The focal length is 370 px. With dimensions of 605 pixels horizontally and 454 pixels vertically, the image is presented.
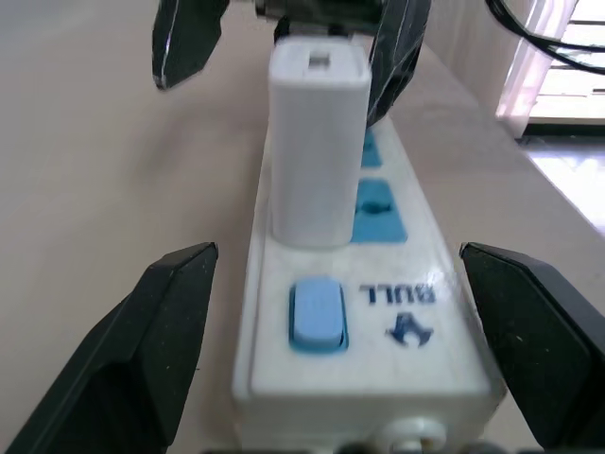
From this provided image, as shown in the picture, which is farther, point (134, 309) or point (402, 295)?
point (402, 295)

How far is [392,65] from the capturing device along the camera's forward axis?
0.356 ft

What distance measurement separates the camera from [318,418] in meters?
0.08

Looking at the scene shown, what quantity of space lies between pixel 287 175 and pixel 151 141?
0.15 m

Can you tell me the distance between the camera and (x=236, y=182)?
0.18m

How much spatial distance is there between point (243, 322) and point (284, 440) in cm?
2.8

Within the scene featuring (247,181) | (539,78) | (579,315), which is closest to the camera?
(579,315)

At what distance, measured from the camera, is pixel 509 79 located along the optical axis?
1.17 meters

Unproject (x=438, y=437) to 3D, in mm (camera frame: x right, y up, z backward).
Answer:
(28, -44, -78)

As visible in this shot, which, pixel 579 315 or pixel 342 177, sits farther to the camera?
pixel 342 177

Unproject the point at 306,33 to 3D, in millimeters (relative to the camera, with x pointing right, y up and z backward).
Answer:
(2, 88, -168)

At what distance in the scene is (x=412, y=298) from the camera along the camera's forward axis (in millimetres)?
89

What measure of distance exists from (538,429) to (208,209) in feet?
0.45

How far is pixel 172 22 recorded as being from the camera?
0.12 m

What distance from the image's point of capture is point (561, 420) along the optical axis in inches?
2.56

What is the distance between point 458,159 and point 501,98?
3.950 feet

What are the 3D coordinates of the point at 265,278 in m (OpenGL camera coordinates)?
(-0.009, -0.013, -0.093)

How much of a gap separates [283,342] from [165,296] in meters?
0.03

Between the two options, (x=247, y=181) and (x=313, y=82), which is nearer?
(x=313, y=82)

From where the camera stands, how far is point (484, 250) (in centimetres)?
9.4

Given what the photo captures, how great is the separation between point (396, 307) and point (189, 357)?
4.8 cm

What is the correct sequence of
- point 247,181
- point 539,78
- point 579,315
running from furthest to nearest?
point 539,78 → point 247,181 → point 579,315

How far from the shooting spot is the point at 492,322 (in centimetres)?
8.7
